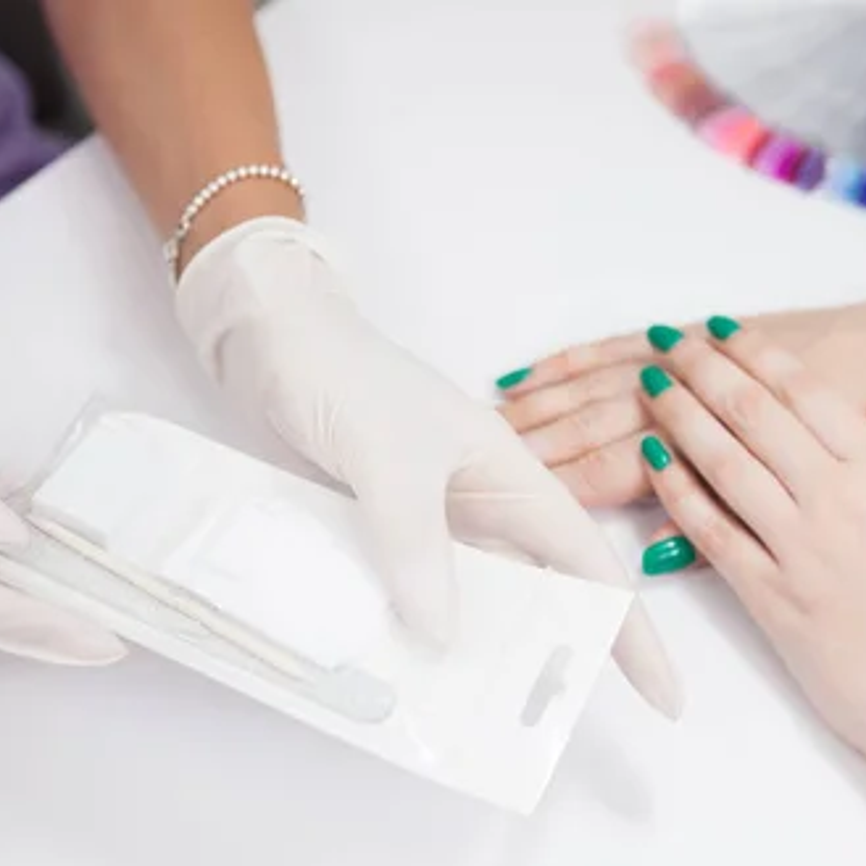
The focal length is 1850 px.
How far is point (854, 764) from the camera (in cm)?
59.4
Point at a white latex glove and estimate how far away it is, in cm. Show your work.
Position in the image: (393, 433)
Endpoints: (198, 254), (677, 701)
Size in the image = √((677 - 198)² + (701 - 254)²) = 655 px
Actual size ≈ 21.2 cm
Distance = focal length × actual size / size in the image = 1850 × 21.2 / 655 = 59.9 cm
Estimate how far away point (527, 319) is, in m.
0.71
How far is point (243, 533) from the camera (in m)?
0.56
